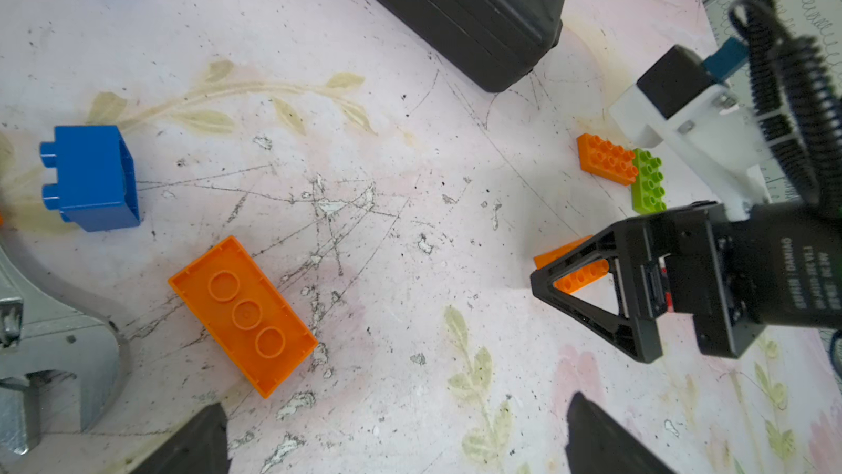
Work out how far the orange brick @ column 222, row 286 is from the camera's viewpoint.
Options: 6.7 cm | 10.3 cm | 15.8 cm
15.8 cm
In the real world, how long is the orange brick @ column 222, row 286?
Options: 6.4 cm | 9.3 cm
6.4 cm
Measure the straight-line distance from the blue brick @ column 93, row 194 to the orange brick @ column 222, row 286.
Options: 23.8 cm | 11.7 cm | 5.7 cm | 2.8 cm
5.7 cm
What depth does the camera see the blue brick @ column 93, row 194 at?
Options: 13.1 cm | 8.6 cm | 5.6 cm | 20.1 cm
13.1 cm
